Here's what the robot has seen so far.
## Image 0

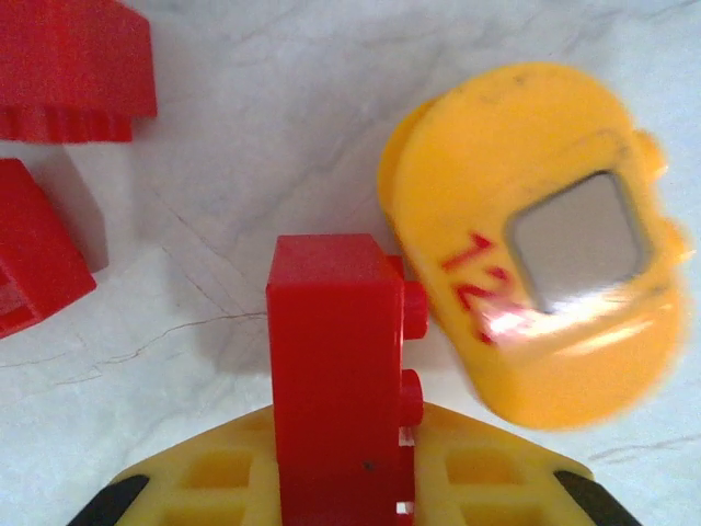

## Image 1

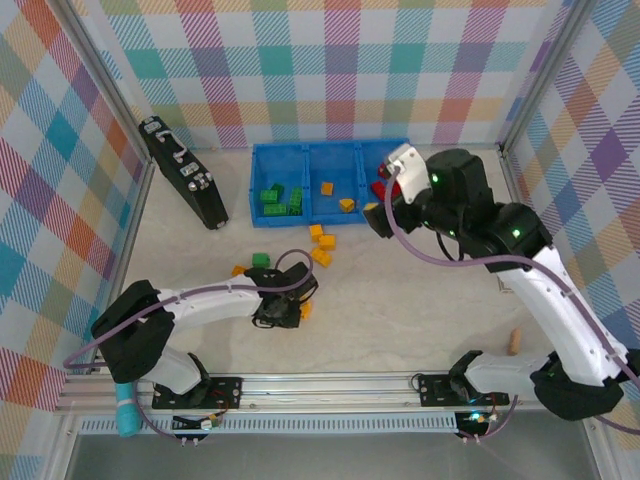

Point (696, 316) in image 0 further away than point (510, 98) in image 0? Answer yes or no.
Yes.
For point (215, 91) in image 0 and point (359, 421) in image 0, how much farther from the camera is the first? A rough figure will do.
About 3cm.
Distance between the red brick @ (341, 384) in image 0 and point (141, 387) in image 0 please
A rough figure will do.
About 7cm.
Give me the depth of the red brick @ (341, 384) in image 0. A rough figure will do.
About 6cm.
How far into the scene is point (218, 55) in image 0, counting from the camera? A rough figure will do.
About 9cm.
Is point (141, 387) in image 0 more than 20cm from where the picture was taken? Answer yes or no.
No.
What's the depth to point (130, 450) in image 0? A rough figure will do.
About 11cm.
